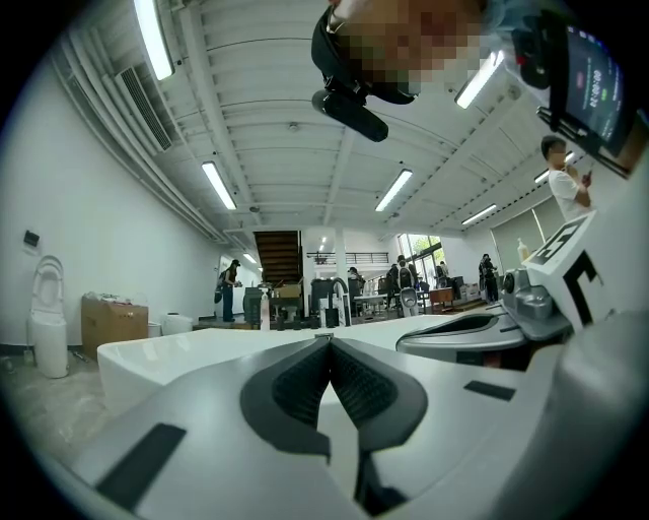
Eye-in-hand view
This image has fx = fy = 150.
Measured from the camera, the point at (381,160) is 2.27 meters away.
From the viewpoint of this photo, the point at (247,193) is 2.68 meters away.
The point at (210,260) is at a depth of 3.78 meters.
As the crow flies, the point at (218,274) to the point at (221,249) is 0.85 meters.
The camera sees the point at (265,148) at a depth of 1.92 meters.
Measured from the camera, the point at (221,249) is 4.42 meters away.
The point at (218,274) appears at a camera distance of 4.17 meters.
